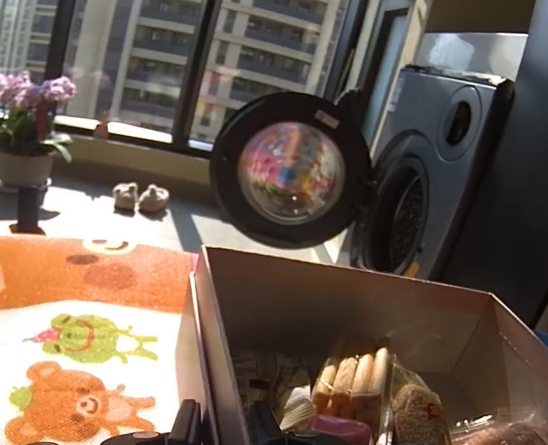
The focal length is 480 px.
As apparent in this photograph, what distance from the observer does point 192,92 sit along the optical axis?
2.21m

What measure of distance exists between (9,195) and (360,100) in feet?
4.93

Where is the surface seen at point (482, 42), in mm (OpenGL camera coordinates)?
(533, 471, -1073)

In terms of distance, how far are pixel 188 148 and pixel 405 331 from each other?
2096 mm

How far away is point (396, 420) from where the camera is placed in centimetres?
19.7

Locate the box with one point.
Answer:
[214, 337]

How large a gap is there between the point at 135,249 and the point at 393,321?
20.3cm

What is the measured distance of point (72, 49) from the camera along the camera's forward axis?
82.41 inches

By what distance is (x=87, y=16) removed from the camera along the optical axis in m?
2.04

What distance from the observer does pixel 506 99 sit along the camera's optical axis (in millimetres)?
893

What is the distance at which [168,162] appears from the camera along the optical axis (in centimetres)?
221.9

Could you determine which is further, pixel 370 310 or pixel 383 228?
pixel 383 228

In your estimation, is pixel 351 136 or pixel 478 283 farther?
pixel 351 136

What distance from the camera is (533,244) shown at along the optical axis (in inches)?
29.46

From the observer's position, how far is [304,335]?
0.858ft

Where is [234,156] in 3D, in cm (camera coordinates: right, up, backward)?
(-11.8, 20.6, -146.4)

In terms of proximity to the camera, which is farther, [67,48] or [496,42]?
[67,48]

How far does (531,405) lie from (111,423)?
233mm
